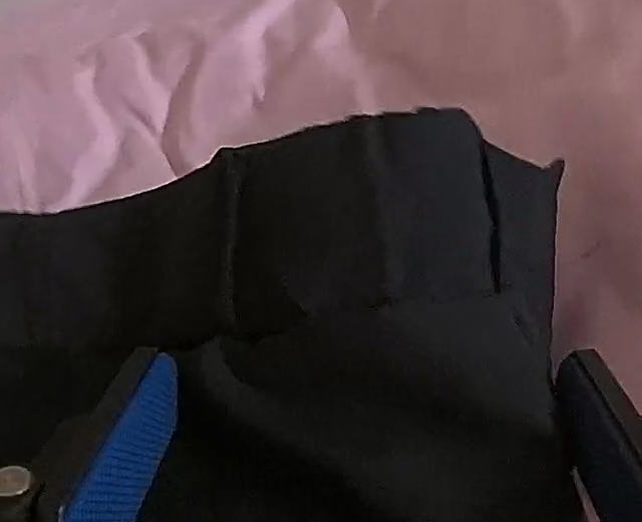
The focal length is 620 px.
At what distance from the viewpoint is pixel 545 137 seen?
0.224 meters

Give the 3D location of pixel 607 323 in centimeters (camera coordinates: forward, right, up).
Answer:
(18.2, 9.1, -2.2)

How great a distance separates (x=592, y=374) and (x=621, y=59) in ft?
0.538

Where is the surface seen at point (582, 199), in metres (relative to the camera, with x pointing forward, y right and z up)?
(0.204, 0.092, 0.021)

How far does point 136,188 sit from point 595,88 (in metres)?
0.252

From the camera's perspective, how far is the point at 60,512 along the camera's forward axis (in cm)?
7.4

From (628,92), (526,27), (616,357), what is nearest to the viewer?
(616,357)

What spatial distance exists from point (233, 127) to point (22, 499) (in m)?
0.290

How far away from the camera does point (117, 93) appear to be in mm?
384

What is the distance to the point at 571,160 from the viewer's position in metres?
0.212

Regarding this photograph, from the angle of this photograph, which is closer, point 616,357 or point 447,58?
point 616,357

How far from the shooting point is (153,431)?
0.111m

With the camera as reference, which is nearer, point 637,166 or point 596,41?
point 637,166

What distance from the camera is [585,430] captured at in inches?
4.04

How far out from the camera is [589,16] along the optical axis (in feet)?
0.773

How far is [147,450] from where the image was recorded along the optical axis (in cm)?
10.7

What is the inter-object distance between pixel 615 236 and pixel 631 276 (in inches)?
0.63
